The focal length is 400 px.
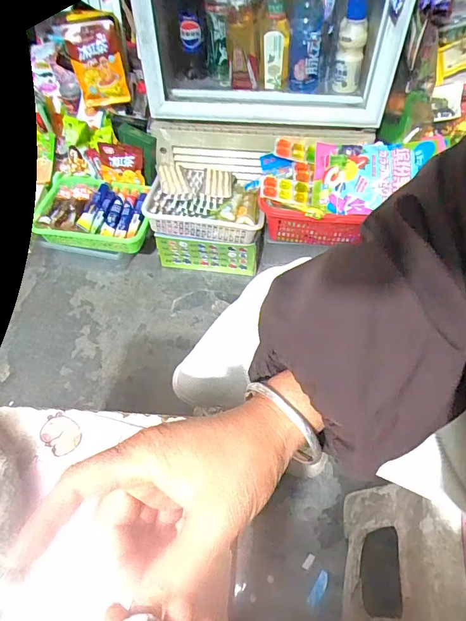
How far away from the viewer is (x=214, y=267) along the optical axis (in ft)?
3.256

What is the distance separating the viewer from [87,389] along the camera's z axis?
2.708ft

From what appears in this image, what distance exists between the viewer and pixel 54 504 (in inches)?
7.78

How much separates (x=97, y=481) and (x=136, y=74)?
0.972 metres

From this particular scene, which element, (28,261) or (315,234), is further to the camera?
(28,261)

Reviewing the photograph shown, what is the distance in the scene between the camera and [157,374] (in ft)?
2.766

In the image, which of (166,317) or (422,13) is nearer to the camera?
(422,13)

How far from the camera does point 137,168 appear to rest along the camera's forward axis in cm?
95.7

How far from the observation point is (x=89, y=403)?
2.647 feet

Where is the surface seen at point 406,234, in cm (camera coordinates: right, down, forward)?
(11.1, -4.9, 25.8)

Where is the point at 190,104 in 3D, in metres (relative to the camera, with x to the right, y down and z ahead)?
(-0.094, -0.452, 0.882)

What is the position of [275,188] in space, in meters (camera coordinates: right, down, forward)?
(0.090, -0.258, 0.849)

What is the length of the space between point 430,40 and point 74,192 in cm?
79.4

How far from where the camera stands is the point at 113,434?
0.339 m

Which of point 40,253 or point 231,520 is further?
point 40,253

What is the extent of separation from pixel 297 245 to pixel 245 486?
80.1 cm

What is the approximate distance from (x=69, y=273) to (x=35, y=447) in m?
0.727

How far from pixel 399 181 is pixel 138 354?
644 millimetres

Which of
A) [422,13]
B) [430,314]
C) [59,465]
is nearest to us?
[430,314]

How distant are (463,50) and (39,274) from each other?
1101 mm

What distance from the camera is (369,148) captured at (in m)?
0.847

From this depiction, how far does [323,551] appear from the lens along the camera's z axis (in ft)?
2.145

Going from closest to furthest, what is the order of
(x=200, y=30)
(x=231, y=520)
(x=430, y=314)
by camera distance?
(x=231, y=520) < (x=430, y=314) < (x=200, y=30)
